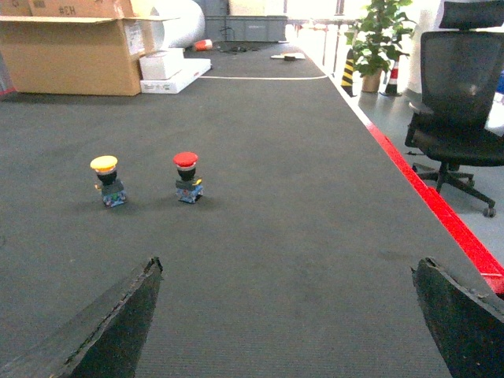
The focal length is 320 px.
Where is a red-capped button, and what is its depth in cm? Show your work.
Location: (184, 159)
Edges: (173, 161), (197, 158)
Apparent size = √((197 − 173)² + (161 − 158)²) = 24 px
True size ≈ 3.8 cm
Depth = focal length × true size ÷ apparent size = 320 × 3.8 ÷ 24 = 50.7 cm
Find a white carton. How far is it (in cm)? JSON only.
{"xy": [194, 67], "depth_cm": 139.6}
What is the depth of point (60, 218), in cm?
49.4
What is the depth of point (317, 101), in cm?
109.9
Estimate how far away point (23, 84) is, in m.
1.143
